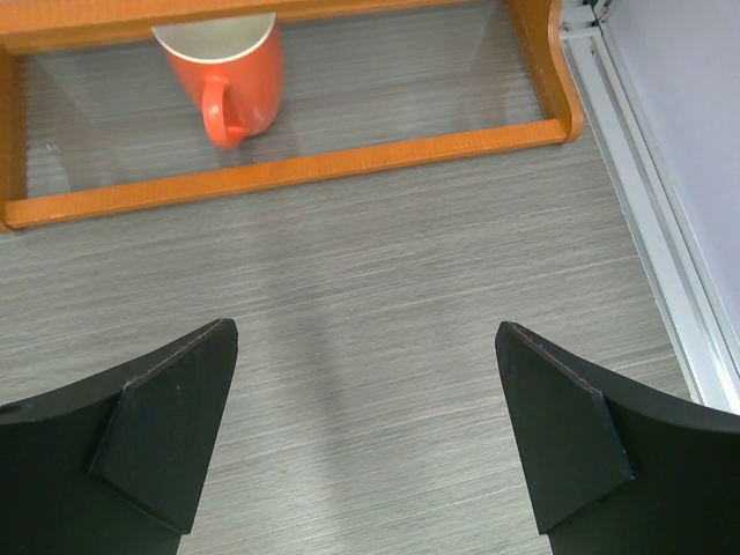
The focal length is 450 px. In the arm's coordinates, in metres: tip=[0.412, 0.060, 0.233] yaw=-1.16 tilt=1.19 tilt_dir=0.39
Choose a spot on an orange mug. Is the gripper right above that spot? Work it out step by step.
Orange mug: pixel (227, 60)
Spot straight below the gripper: (358, 385)
Gap right in the picture ≈ -0.085 m
Gap up in the picture ≈ 0.184 m
Picture right, in the arm's axes = (cos(yaw), sin(yaw)) = (cos(-1.16), sin(-1.16)) = (0.399, -0.917)
Picture up, in the arm's axes = (-sin(yaw), cos(yaw)) = (0.917, 0.399)
Move = gap right × picture right + gap up × picture up = -0.085 × (0.399, -0.917) + 0.184 × (0.917, 0.399) = (0.135, 0.151) m
Goal = tip + move = (0.412, 0.060) + (0.135, 0.151) = (0.547, 0.211) m
Distance to move = √(0.135² + 0.151²) = 0.203 m
Lined up (within 0.02 m)? 0.203 ≥ 0.02, so no
